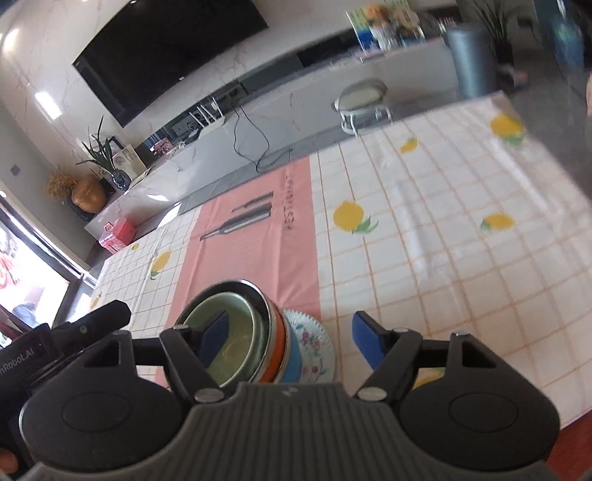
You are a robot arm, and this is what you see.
Question: Distance of pixel (184, 114) from camera < 3 ft?
Answer: nope

Question: Depth reading at pixel (210, 94), in feet? Use a full sentence.
Answer: From the viewpoint of this photo, pixel (210, 94) is 5.0 ft away.

Question: pixel (167, 201) or pixel (395, 120) nearer to camera
Use a full sentence.
Answer: Out of pixel (167, 201) and pixel (395, 120), closest to the camera is pixel (395, 120).

Question: Guess how far pixel (266, 240) is from the lens. Answer in feet. Use a full sentence.
Answer: From the viewpoint of this photo, pixel (266, 240) is 1.5 ft away.

Question: What depth would a depth sensor at the camera report for pixel (494, 293), in feet? Use a full sentence.
Answer: Pixel (494, 293) has a depth from the camera of 0.8 ft.

Question: Please determine how far apart pixel (167, 201) and pixel (266, 240) are. Answer in feet. Use a full sentence.
Answer: Taking depth into account, pixel (167, 201) and pixel (266, 240) are 5.5 ft apart.

Question: Give me the direct distance from pixel (494, 293) to pixel (239, 412). Answer in feet. Use a full sentence.
Answer: Measured in 3D, the distance from pixel (494, 293) to pixel (239, 412) is 1.0 ft.

Question: Can you estimate how far pixel (395, 120) is from pixel (184, 114), in feet? Use a full sentence.
Answer: Pixel (184, 114) and pixel (395, 120) sit about 4.3 ft from each other.

